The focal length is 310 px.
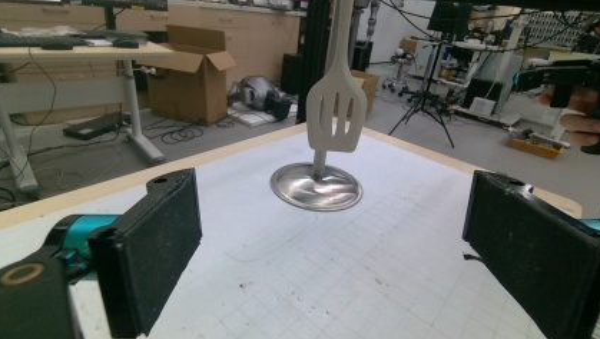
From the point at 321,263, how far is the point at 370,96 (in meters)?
2.861

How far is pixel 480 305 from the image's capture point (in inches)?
12.63

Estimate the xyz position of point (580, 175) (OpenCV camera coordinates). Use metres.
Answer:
(2.056, 0.042, 2.252)

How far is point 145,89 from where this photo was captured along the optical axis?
2.496 m

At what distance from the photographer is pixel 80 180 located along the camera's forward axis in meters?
1.560

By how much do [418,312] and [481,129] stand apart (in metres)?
3.246

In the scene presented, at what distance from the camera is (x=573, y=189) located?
2.034 metres

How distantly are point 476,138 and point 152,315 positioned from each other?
10.417 feet

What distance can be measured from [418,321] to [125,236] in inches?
12.14

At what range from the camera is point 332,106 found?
0.415 meters

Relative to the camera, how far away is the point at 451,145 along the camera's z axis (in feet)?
8.342

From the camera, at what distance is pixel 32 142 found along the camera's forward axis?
6.114 ft

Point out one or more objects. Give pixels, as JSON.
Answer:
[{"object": "blade", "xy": [337, 113]}]

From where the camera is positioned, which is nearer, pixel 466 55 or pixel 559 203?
pixel 559 203

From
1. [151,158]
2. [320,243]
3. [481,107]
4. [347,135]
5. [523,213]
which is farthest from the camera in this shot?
[481,107]

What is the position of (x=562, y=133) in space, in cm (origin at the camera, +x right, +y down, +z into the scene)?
(242.1, -33.1, 283.7)

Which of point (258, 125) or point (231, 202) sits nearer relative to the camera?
point (231, 202)

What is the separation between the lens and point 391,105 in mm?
3493
